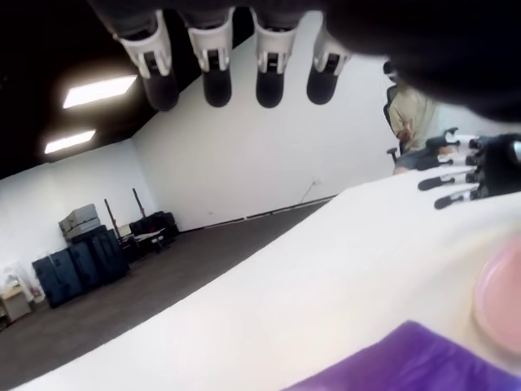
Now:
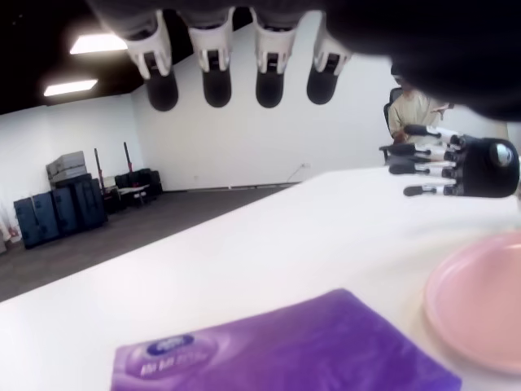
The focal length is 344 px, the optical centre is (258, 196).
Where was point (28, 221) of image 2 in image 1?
[49, 280]
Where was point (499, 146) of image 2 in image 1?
[515, 144]
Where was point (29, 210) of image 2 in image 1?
[49, 269]
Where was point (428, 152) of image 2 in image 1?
[451, 162]
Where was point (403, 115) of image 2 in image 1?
[403, 113]
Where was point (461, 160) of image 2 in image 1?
[482, 162]
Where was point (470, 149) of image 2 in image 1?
[488, 150]
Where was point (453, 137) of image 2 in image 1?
[471, 141]
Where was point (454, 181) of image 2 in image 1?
[478, 184]
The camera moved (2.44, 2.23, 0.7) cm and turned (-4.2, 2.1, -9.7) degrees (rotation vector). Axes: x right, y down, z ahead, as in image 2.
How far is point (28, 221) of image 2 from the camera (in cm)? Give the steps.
Same point in image 1: (49, 280)
Lens distortion: too large to triangulate
Depth ≈ 421.4 cm
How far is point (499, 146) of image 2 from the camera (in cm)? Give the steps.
Same point in image 1: (515, 144)
Lens distortion: too large to triangulate
Depth ≈ 26.7 cm
